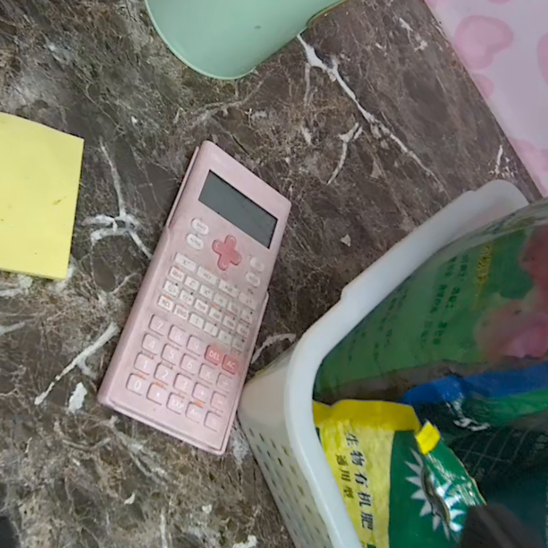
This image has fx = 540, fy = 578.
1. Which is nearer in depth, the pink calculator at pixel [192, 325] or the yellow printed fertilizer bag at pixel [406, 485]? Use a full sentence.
For the pink calculator at pixel [192, 325] versus the yellow printed fertilizer bag at pixel [406, 485], closer to the camera is the yellow printed fertilizer bag.
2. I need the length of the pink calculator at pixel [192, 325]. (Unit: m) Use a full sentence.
Physically, the pink calculator at pixel [192, 325] is about 0.158 m in length.
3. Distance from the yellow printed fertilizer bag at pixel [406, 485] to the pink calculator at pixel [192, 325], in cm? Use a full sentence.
From the pink calculator at pixel [192, 325] to the yellow printed fertilizer bag at pixel [406, 485] it is 13.5 cm.
